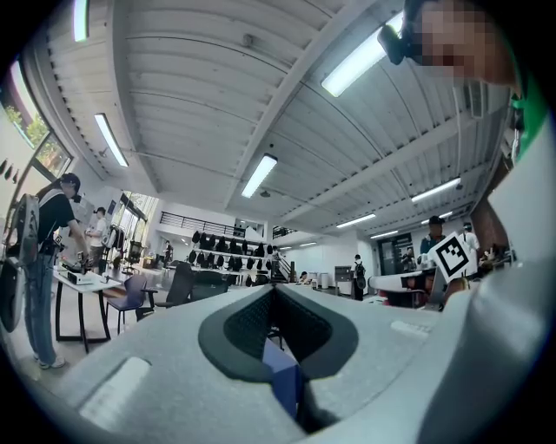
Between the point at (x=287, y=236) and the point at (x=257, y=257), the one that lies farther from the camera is the point at (x=287, y=236).
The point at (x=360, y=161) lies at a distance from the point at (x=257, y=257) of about 313 centimetres.
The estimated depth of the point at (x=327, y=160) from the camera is 209 centimetres.
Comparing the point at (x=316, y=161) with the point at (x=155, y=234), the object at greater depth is the point at (x=155, y=234).
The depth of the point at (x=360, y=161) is 201 centimetres.
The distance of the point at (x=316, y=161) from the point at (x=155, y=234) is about 832 centimetres.
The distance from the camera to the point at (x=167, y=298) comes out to 138 centimetres.
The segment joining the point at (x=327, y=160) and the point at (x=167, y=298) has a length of 334 centimetres.
